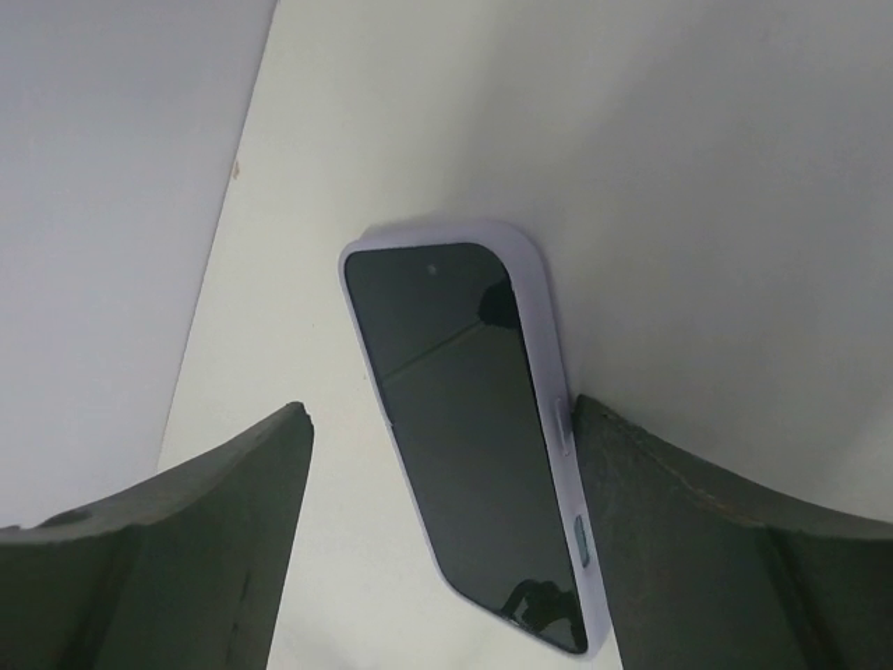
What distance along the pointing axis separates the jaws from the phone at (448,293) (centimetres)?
2.5 cm
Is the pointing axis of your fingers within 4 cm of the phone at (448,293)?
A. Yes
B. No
A
